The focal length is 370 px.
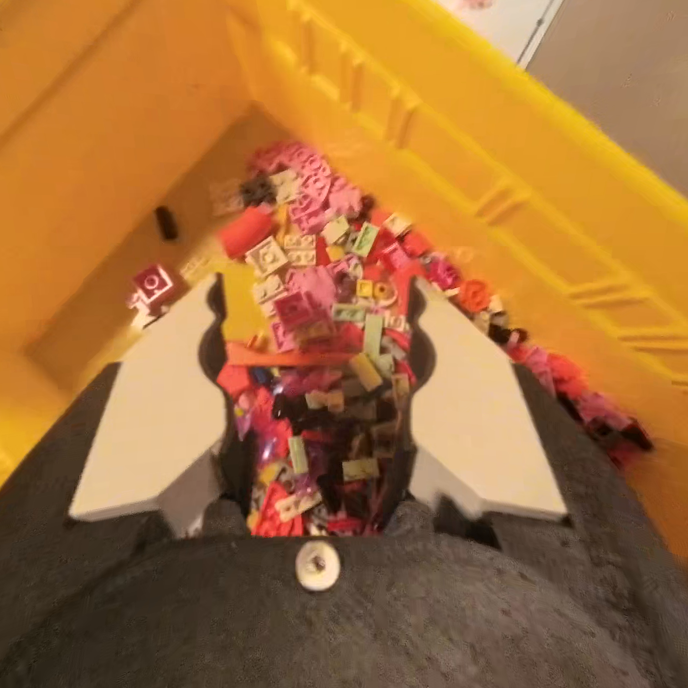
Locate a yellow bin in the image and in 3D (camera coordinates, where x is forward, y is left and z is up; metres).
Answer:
[83, 105], at (0.122, 0.096, 0.088)

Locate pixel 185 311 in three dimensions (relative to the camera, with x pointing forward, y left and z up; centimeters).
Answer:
(10.6, 4.7, 1.0)

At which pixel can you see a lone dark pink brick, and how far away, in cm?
(152, 285), 18.0 cm

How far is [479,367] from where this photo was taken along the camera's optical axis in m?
0.09

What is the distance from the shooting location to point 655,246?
0.10m

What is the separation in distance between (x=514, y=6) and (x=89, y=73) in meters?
0.21

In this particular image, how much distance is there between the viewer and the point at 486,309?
7.16 inches

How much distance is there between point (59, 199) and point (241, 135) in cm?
9.3

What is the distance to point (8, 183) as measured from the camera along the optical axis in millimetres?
122

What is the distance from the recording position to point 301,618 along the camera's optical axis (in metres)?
0.05

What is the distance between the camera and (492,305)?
0.587ft

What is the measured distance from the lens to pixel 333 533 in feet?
0.59

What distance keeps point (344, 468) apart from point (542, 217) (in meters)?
0.13

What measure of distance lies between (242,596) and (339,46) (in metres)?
0.15

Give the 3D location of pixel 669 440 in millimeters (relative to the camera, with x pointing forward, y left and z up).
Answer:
(177, -144, -42)

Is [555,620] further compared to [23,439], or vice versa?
[23,439]

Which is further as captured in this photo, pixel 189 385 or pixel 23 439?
pixel 23 439

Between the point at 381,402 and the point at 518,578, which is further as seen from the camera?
the point at 381,402

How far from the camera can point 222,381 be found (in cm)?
17.8
